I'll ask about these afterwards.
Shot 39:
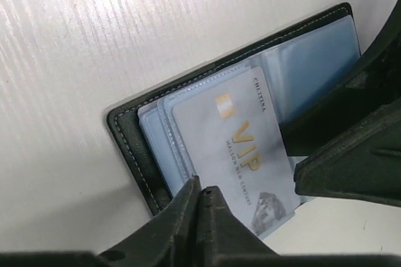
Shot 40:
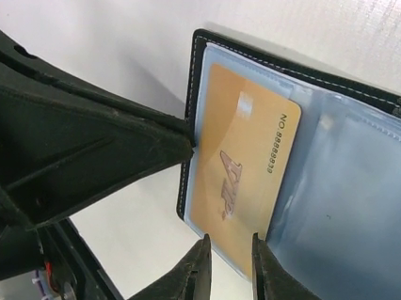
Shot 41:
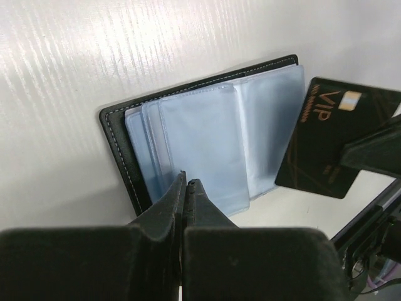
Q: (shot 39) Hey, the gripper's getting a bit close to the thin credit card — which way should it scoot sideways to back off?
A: Left.
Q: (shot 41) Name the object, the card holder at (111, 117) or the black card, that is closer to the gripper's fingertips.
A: The card holder.
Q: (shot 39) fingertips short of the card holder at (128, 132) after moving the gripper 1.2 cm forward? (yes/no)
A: Yes.
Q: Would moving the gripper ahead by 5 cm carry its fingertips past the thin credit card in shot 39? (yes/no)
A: Yes.
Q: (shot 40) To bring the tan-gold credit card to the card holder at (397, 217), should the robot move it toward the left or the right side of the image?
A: Right.
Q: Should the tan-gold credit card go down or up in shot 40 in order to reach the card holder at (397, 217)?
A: Down.
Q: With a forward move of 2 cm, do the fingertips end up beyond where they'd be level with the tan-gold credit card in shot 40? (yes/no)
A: No.
